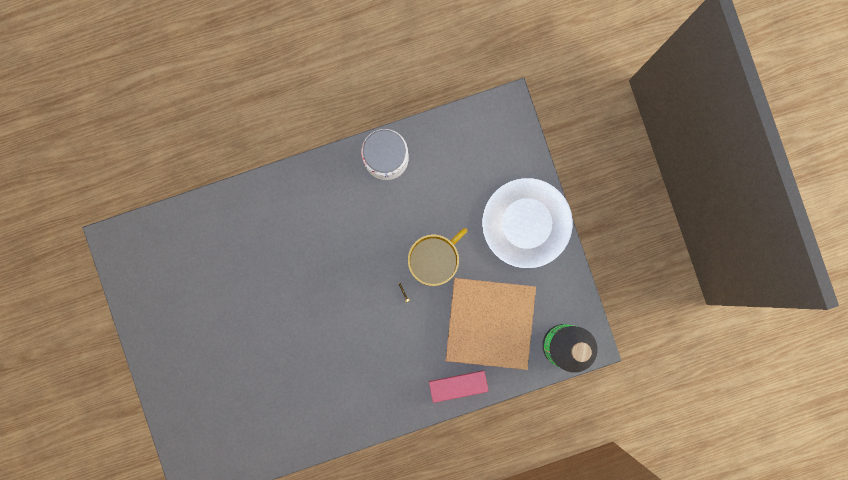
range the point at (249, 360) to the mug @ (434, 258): 37 centimeters
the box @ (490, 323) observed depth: 255 centimeters
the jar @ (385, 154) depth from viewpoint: 245 centimeters
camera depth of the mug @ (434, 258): 257 centimeters
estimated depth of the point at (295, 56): 340 centimeters
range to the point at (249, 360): 257 centimeters
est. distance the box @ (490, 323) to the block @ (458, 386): 12 centimeters
